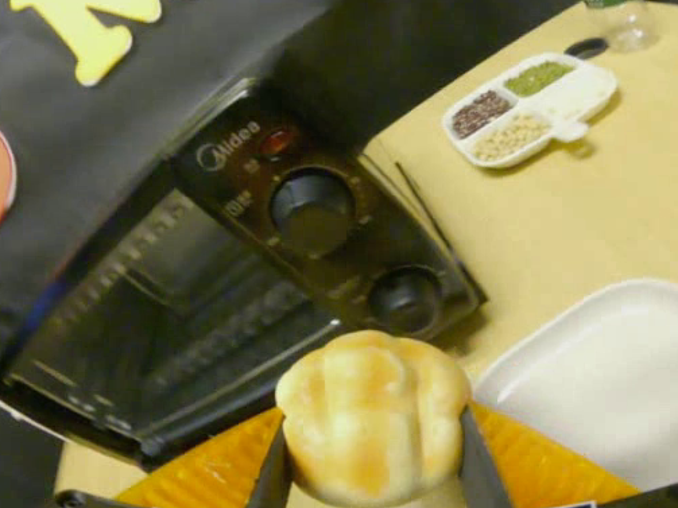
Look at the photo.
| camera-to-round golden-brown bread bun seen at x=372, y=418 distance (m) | 0.116 |
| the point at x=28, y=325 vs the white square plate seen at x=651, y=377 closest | white square plate seen at x=651, y=377 |
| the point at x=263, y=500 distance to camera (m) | 0.084 |
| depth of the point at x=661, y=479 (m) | 0.134 |
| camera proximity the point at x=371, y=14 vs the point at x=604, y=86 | point at x=604, y=86 |
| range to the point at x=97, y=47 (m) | 0.517 |
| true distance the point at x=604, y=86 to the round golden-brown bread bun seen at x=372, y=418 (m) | 0.373 |
